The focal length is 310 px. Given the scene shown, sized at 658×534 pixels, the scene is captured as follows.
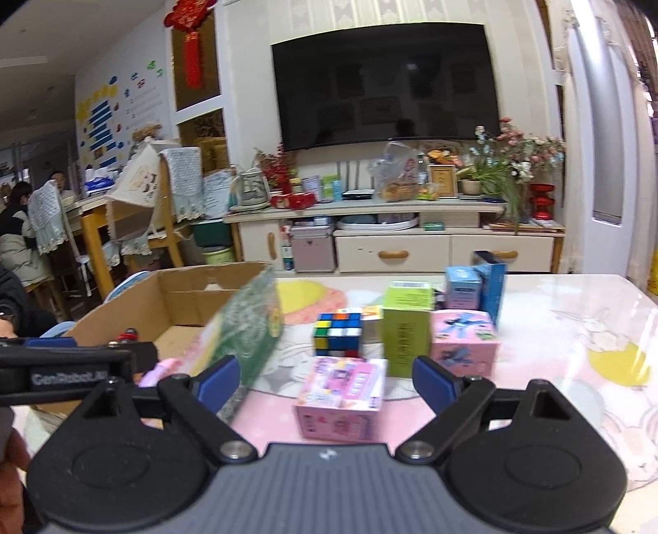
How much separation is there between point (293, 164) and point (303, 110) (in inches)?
12.20

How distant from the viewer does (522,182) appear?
114.8 centimetres

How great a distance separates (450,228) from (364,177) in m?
0.538

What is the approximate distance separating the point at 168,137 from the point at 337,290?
1895 millimetres

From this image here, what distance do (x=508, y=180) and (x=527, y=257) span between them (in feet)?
1.195

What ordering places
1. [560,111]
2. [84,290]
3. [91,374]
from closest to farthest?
[91,374] → [560,111] → [84,290]

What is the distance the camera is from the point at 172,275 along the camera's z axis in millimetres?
414

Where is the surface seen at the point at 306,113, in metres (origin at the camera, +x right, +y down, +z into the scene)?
(-0.114, -0.913, 1.416)

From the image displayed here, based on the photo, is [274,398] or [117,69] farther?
[117,69]

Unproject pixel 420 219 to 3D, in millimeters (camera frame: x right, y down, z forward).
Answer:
(414, -312, 1324)

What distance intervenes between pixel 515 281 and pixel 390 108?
1.215 metres

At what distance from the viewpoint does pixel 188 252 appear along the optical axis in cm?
196.4

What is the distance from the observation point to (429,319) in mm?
269

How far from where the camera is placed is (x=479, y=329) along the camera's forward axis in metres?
0.283

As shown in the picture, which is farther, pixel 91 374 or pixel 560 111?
pixel 560 111

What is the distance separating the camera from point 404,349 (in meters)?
0.289

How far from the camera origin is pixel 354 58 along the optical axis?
1232mm

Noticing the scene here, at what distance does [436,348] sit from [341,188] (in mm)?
1332

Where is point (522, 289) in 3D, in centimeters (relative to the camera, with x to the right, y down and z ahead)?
(32.4, 0.1, 44.1)

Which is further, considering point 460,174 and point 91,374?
point 460,174

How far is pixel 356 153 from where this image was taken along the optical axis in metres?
1.492

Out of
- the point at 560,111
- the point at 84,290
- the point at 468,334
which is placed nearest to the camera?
the point at 468,334

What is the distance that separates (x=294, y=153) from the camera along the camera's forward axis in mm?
1564
